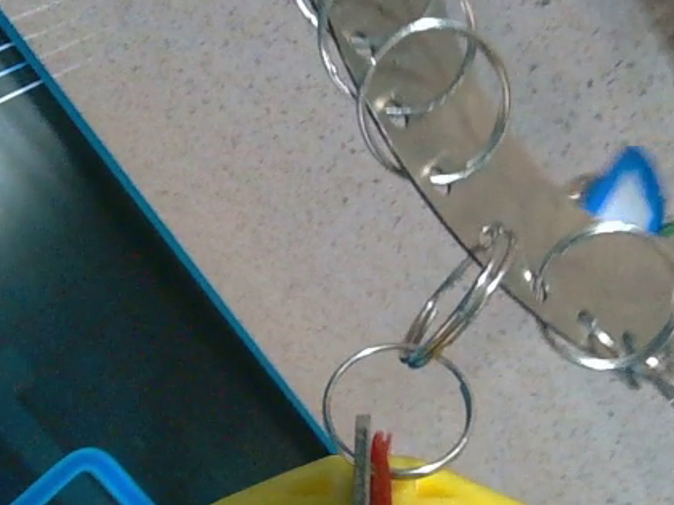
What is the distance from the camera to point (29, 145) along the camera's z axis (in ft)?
1.723

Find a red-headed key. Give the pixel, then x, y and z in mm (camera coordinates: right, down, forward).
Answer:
(377,494), at (5, 29, 73)

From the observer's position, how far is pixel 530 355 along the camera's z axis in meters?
0.341

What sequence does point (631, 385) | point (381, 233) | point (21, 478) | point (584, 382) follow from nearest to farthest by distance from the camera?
point (631, 385), point (584, 382), point (381, 233), point (21, 478)

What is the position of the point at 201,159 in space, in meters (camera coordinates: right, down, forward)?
(-0.093, -0.064, 0.435)

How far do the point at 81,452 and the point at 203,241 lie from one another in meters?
0.195

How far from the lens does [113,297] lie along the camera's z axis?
1.767 feet

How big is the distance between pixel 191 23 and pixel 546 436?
1.053 feet

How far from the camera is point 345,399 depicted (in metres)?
0.511

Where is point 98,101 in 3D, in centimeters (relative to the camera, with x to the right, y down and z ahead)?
(-17.9, -11.3, 47.7)

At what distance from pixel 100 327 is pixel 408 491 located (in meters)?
0.497

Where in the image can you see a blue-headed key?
[628,185]

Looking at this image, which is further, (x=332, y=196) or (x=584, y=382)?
(x=332, y=196)

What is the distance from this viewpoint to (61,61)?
1.560ft

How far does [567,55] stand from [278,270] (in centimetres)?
27.4

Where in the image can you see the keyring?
[523, 210]

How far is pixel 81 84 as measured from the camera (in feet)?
1.567

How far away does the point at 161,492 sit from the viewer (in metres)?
0.530

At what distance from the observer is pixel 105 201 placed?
55.1 cm

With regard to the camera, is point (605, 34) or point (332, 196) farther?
point (332, 196)
